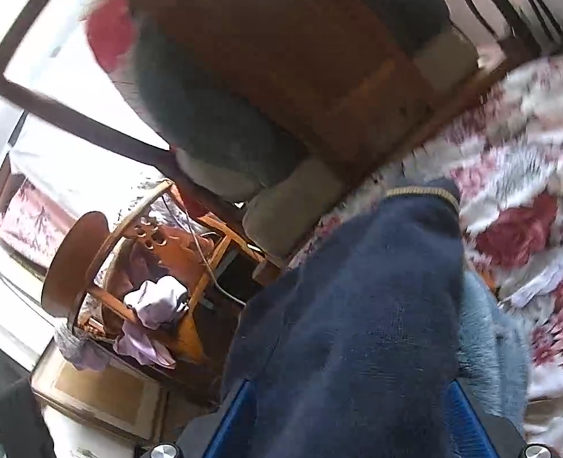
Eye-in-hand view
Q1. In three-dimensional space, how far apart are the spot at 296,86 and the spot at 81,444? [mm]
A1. The distance separating the spot at 296,86 and the spot at 81,444 is roughly 2008 mm.

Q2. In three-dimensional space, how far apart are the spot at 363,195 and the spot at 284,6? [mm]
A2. The distance separating the spot at 363,195 and the spot at 284,6 is roughly 264 mm.

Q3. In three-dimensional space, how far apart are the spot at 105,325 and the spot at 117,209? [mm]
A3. The distance separating the spot at 105,325 and the spot at 117,209 is roughly 460 mm.

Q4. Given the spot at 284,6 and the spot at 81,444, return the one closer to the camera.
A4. The nearer to the camera, of the spot at 284,6 and the spot at 81,444, is the spot at 284,6.

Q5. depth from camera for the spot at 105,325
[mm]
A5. The range from the camera to the spot at 105,325 is 919 mm.

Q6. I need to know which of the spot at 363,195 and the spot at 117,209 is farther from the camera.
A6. In terms of distance to the camera, between the spot at 363,195 and the spot at 117,209 the larger belongs to the spot at 117,209.

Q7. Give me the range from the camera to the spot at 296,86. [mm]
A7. The depth of the spot at 296,86 is 427 mm.

